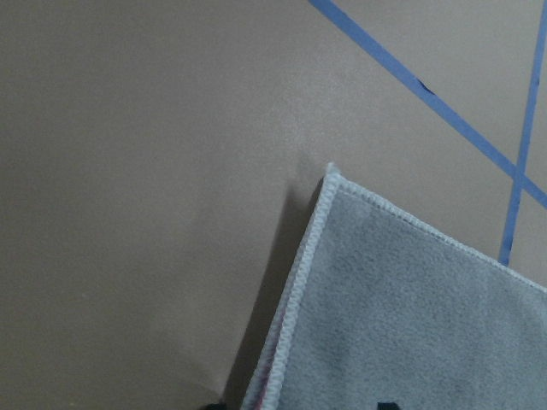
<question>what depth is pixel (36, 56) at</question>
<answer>13.5 cm</answer>
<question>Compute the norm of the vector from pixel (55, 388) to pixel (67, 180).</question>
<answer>6.8 cm</answer>
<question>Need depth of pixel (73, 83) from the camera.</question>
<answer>14.0 cm</answer>
